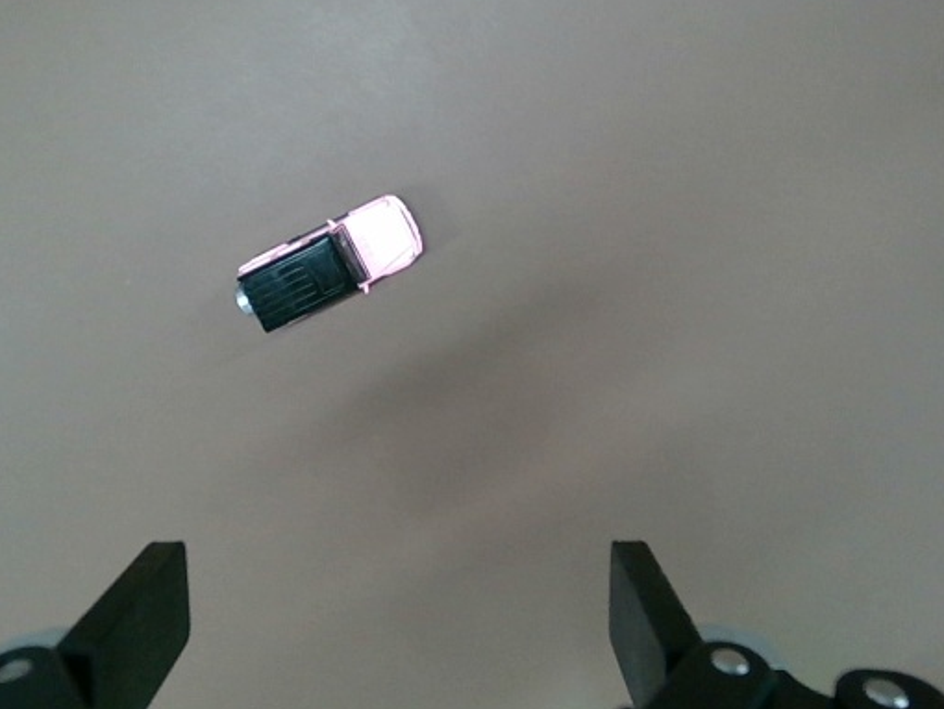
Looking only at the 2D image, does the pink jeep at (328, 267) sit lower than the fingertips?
No.
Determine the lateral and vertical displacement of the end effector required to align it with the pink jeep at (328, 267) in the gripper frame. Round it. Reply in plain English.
The sideways and vertical offset from the gripper's axis to the pink jeep at (328, 267) is 7 centimeters left and 5 centimeters up.
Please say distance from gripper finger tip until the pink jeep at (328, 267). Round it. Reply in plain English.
Distance from the claw tips to the pink jeep at (328, 267) is estimated at 33 centimeters.
